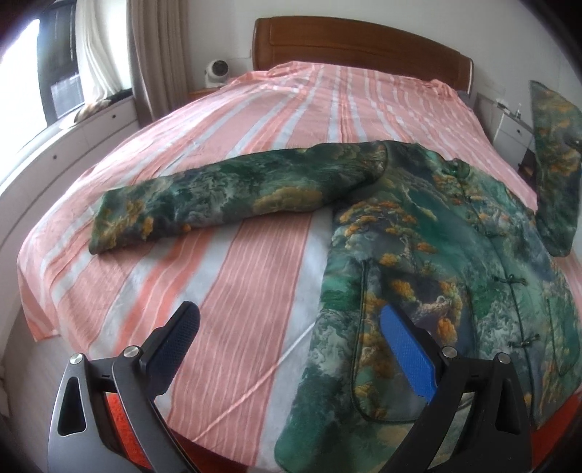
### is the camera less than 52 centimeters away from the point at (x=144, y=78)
no

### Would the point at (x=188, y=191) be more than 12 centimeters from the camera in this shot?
yes

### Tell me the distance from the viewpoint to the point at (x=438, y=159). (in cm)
40.4 centimeters

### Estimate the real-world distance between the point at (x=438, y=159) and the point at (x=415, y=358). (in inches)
19.7 inches

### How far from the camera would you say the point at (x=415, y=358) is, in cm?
6.7 centimeters

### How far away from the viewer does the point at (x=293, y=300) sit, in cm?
21.5 centimeters

